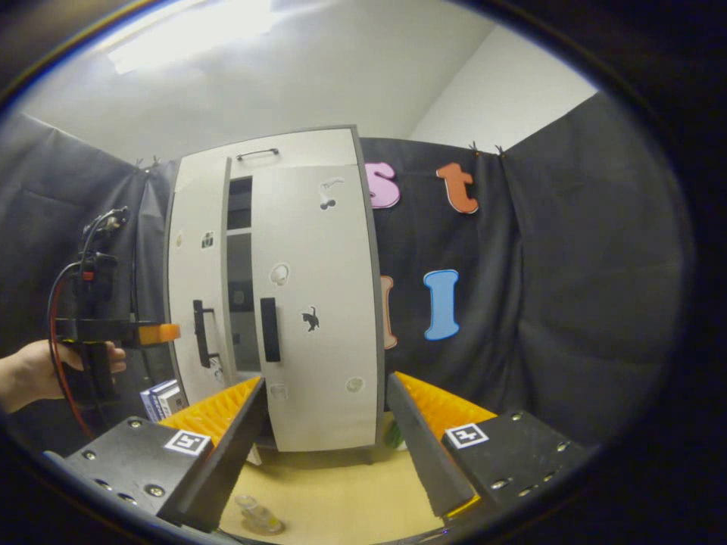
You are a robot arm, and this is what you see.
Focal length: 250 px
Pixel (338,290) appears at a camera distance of 52.5cm.
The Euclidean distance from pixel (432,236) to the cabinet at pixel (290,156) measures 65.6cm.
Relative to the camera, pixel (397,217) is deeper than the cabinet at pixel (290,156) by 40.3cm.
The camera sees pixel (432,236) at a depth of 97.0cm.
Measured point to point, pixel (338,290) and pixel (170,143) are 270.3cm apart.
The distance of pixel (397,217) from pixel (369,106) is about 185.0cm.
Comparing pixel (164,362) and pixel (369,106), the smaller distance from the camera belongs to pixel (164,362).
